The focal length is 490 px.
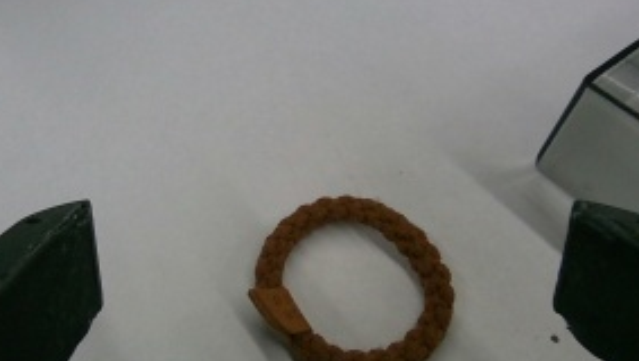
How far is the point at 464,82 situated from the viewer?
18.3 cm

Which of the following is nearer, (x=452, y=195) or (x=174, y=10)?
(x=452, y=195)

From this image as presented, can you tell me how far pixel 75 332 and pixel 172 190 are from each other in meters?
0.08

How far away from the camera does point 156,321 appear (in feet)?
0.43

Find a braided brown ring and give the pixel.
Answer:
(357,287)

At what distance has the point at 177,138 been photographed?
16.7 cm

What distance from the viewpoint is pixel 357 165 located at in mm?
162

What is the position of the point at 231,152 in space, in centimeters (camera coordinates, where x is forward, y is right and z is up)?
(16.4, -3.0, 0.9)

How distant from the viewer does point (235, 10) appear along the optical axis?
20.6 cm

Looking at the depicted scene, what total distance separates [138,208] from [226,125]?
42 mm

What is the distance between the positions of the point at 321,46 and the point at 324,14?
1.9 cm

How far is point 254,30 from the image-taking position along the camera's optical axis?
0.651ft

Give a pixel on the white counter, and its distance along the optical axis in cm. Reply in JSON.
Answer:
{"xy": [143, 84], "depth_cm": 18.2}

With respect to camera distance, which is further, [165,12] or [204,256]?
[165,12]

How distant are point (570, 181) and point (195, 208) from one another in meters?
0.11

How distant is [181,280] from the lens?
0.14 meters

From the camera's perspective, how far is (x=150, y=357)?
0.415ft

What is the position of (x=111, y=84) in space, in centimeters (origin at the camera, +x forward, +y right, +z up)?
(18.2, -8.0, 3.7)

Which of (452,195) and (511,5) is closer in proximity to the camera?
(452,195)
